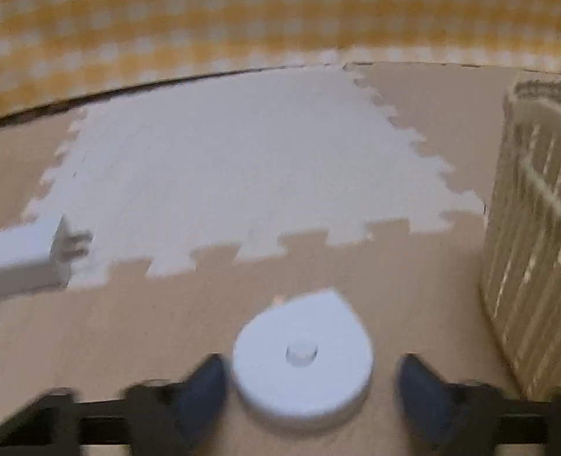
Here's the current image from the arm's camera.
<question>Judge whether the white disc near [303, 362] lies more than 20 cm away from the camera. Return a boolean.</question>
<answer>false</answer>
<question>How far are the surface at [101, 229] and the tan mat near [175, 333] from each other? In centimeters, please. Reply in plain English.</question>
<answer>It comes to 10.1 cm.</answer>
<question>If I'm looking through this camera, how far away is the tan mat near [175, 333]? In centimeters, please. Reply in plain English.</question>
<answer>It's about 18.4 cm away.</answer>
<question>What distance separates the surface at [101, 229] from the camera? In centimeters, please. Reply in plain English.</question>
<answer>Somewhere near 24.9 cm.</answer>
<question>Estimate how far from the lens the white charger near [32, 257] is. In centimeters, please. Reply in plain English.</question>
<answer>Depth: 19.7 cm.</answer>
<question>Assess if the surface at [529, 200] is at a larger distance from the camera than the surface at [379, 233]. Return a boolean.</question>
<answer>false</answer>
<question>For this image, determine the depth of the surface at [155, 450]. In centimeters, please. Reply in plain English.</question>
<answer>I'd estimate 7.1 cm.</answer>
